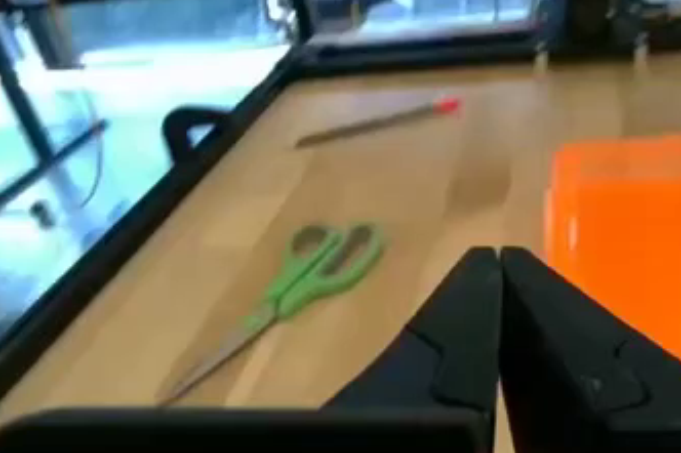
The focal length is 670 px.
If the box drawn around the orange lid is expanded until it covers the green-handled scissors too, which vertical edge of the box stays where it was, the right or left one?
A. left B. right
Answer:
B.
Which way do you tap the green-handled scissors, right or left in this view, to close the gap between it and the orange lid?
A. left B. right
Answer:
B.
